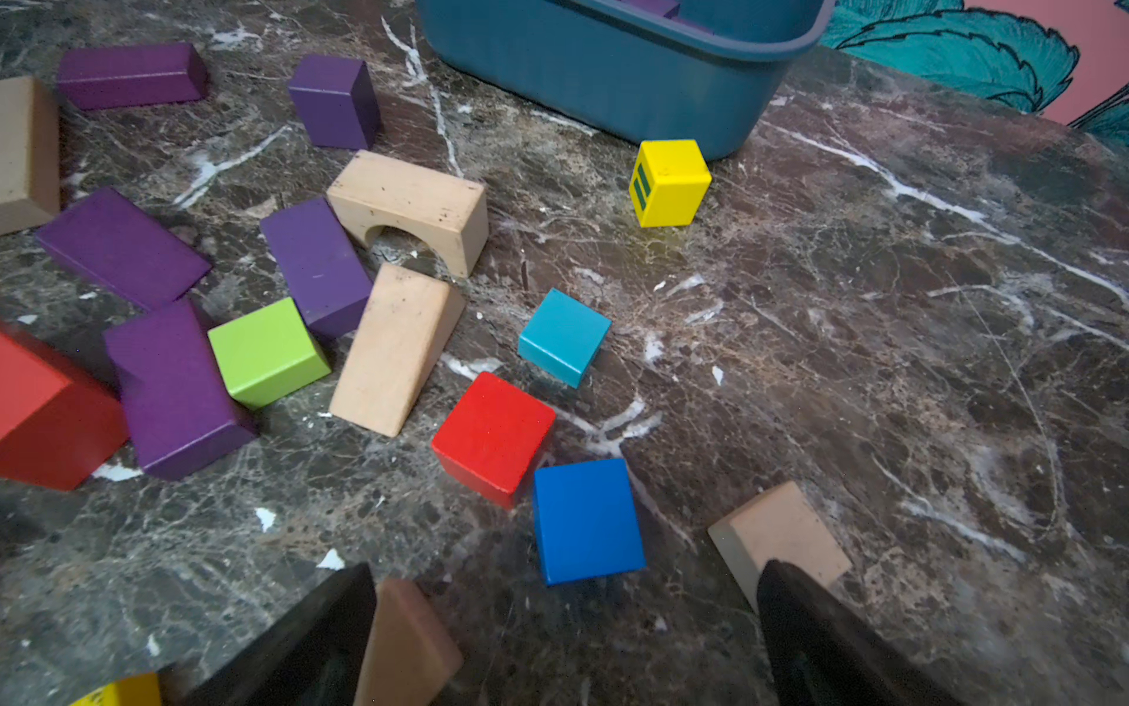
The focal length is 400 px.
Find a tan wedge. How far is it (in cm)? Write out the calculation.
Position in the image: (398, 348)
Edges: (355, 336), (433, 366)
Apparent size = √((433 − 355)² + (366 − 336)²) = 84 px
Actual size ≈ 3.2 cm
Depth = focal length × actual size ÷ apparent size = 400 × 3.2 ÷ 84 = 15.2 cm
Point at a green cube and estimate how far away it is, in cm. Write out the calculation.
Position in the image: (266, 351)
Edges: (246, 315), (286, 395)
Apparent size = √((286 − 246)² + (395 − 315)²) = 89 px
Actual size ≈ 3.2 cm
Depth = focal length × actual size ÷ apparent size = 400 × 3.2 ÷ 89 = 14.4 cm
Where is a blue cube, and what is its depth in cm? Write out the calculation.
Position in the image: (586, 519)
Edges: (534, 529), (635, 511)
Apparent size = √((635 − 534)² + (529 − 511)²) = 103 px
Actual size ≈ 3.1 cm
Depth = focal length × actual size ÷ apparent size = 400 × 3.1 ÷ 103 = 12.0 cm
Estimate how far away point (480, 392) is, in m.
0.131
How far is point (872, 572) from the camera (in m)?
0.146
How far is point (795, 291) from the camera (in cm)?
20.4
